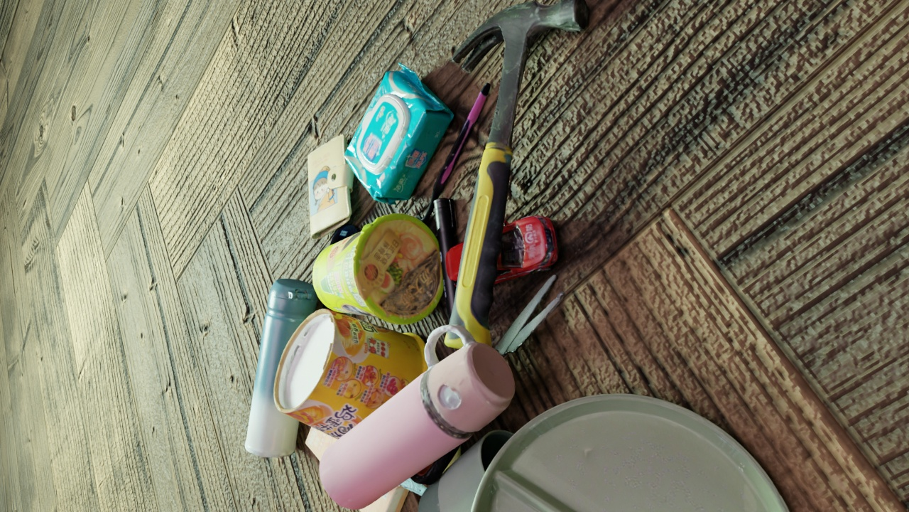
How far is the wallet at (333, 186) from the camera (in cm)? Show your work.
Opposite edges: (328, 141), (332, 230)
True size across the line of sight: about 11.2 cm
Size in pixels = sqrt((332 - 328)^2 + (230 - 141)^2) = 89 px
Focal length: about 650 px
Depth = focal length * true size / size in pixels = 650 * 11.2 / 89 = 81.8 cm
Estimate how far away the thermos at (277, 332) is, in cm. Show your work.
Opposite edges: (293, 278), (266, 458)
True size across the line of sight: about 23.0 cm
Size in pixels = sqrt((293 - 266)^2 + (458 - 278)^2) = 182 px
Depth = focal length * true size / size in pixels = 650 * 23.0 / 182 = 82.1 cm
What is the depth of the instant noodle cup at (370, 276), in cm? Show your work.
Opposite edges: (312, 271), (442, 271)
True size across the line of sight: about 13.9 cm
Size in pixels = 442 - 312 = 130 px
Depth = focal length * true size / size in pixels = 650 * 13.9 / 130 = 69.5 cm
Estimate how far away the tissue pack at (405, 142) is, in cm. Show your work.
Opposite edges: (428, 87), (371, 197)
True size across the line of sight: about 13.6 cm
Size in pixels = sqrt((428 - 371)^2 + (197 - 87)^2) = 124 px
Depth = focal length * true size / size in pixels = 650 * 13.6 / 124 = 71.3 cm
